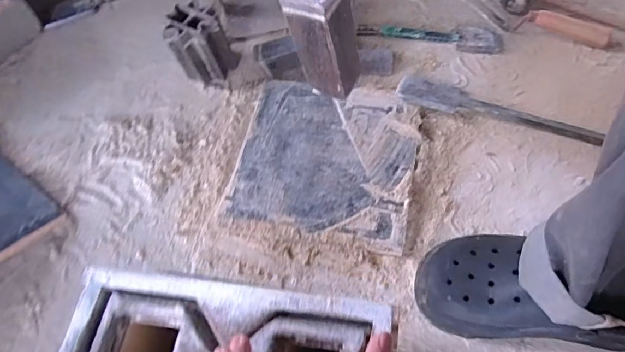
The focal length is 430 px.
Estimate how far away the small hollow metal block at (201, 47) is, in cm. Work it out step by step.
Opposite edges: (176, 4), (222, 84)
Physical size: about 14.4 cm
Apparent size = sqrt((222 - 176)^2 + (84 - 4)^2) = 92 px
Distance = focal length * physical size / apparent size = 430 * 14.4 / 92 = 67.3 cm
